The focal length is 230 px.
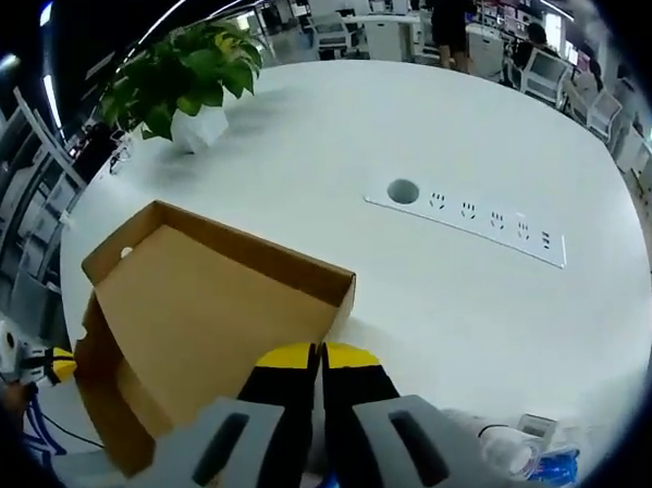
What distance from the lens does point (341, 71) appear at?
53.9 cm

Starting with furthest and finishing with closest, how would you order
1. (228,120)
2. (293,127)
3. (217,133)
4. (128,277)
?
(228,120), (217,133), (293,127), (128,277)

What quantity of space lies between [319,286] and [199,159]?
0.43m

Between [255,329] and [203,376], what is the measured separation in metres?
0.06

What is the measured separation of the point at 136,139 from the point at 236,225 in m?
1.08

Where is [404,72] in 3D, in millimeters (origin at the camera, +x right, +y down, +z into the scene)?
(224, -479, 479)

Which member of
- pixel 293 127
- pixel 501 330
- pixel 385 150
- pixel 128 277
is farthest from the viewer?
pixel 293 127

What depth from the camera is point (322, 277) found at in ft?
0.53

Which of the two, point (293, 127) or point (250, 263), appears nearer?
point (250, 263)

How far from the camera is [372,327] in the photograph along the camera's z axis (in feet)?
0.66

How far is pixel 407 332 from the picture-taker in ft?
0.63

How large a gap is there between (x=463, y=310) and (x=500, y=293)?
50 mm

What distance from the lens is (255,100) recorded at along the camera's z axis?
531mm

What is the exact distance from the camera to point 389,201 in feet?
0.88

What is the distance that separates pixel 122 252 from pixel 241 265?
19.6 centimetres

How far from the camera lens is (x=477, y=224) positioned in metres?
0.23

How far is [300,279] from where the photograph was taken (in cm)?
17.2

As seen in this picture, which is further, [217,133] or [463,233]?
[217,133]

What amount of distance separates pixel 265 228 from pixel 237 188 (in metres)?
0.11

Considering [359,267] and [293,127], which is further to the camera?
[293,127]

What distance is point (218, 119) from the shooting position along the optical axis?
430 millimetres

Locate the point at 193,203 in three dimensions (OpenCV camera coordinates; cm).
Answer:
(-23.2, -7.1, 34.9)

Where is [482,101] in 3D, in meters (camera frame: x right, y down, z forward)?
(0.370, -0.331, 0.363)
